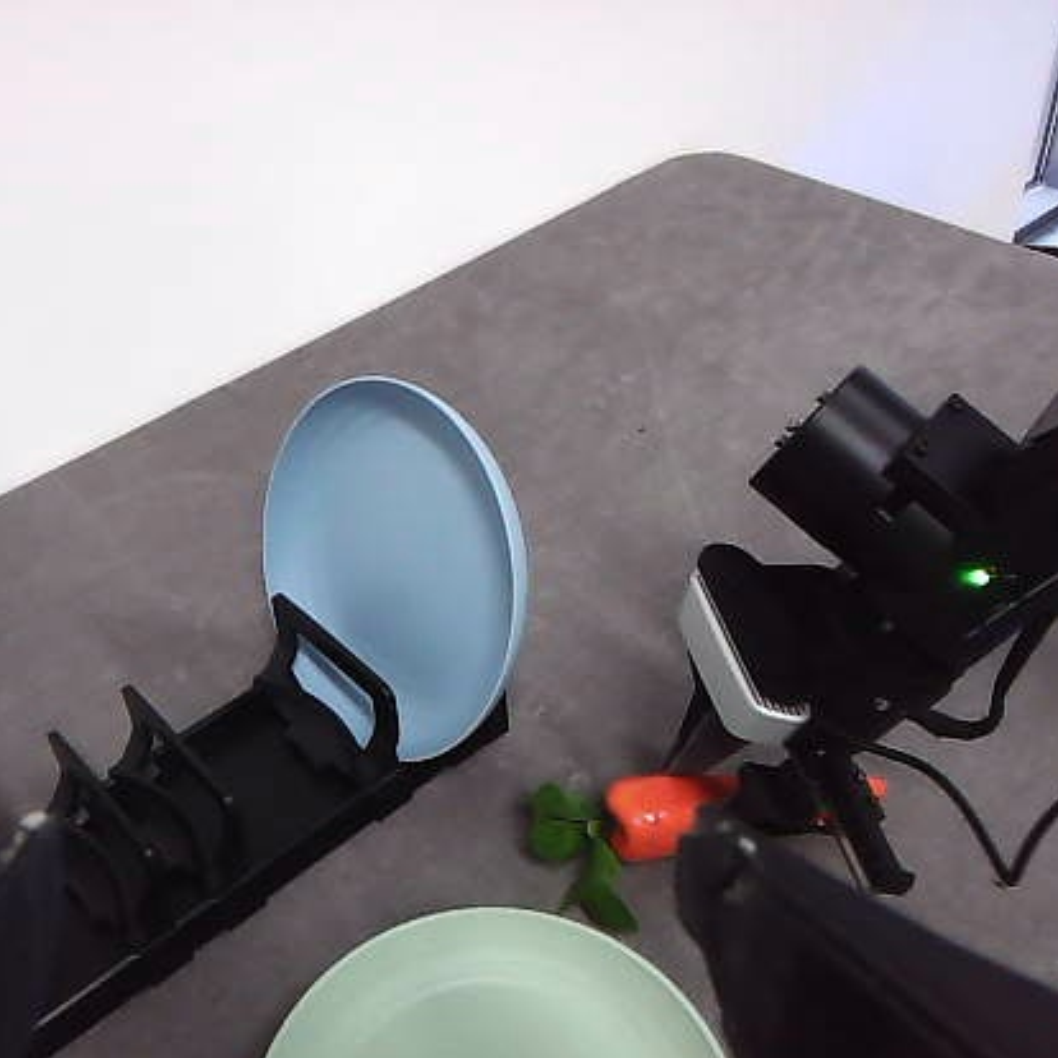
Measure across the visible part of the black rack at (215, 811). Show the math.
Real size ≈ 12.8 cm
Edges: (127, 687), (273, 888)
Size in pixels = sqrt((273 - 127)^2 + (888 - 687)^2) = 248 px
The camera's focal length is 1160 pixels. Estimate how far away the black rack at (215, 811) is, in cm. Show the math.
Depth = focal length * real size / size in pixels = 1160 * 12.8 / 248 = 59.9 cm
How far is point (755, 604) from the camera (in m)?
0.463
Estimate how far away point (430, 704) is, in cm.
60.1
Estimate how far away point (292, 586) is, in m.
0.654
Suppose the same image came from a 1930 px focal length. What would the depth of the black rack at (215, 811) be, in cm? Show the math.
Depth = focal length * real size / size in pixels = 1930 * 12.8 / 248 = 99.6 cm
